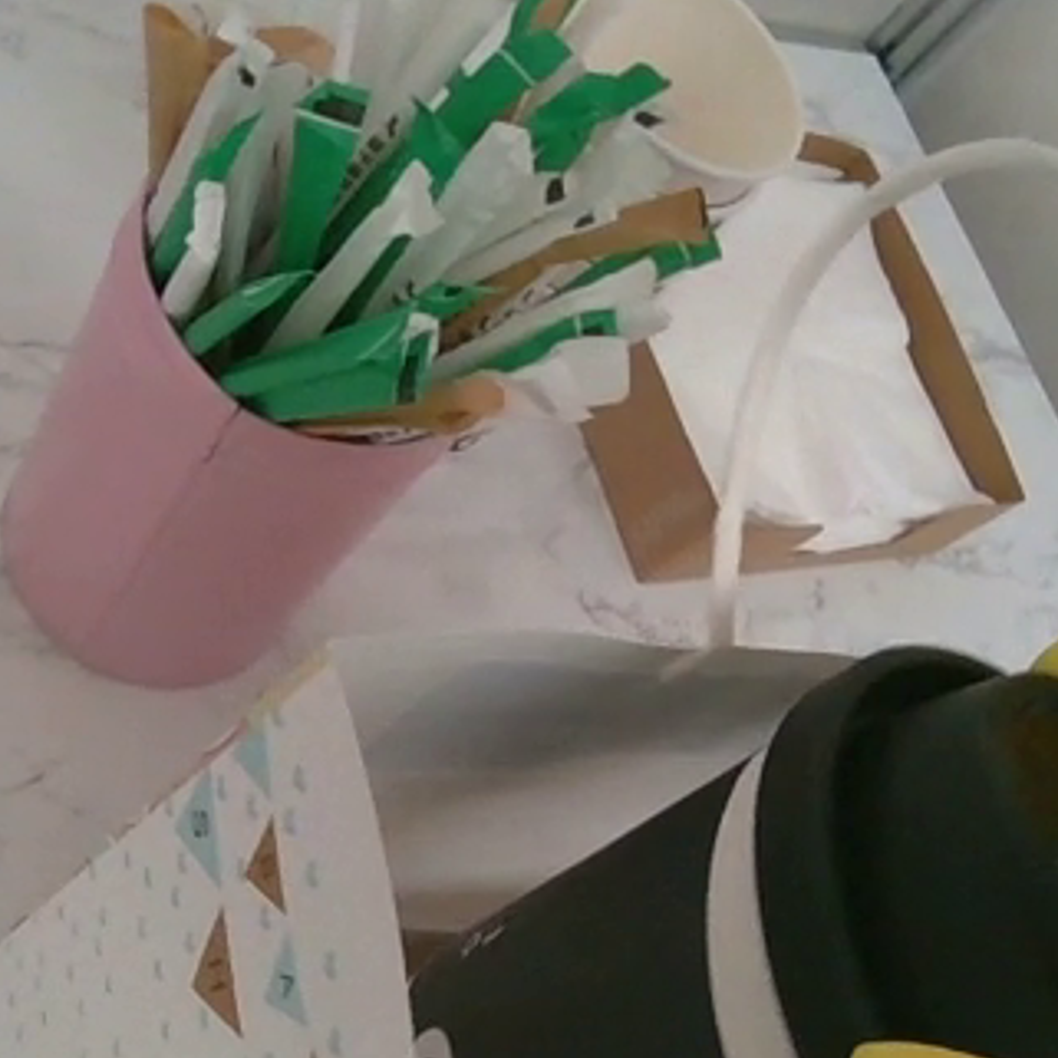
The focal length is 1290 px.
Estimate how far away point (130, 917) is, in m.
0.20
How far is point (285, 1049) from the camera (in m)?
0.16
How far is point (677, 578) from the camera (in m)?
0.56
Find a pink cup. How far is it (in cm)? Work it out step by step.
Location: (176, 519)
Opposite edges: (55, 392), (312, 588)
Size in pixels = sqrt((312 - 55)**2 + (588 - 392)**2) = 323 px
Actual size ~ 9.2 cm
Distance from the camera = focal length * actual size / size in pixels = 1290 * 9.2 / 323 = 36.7 cm
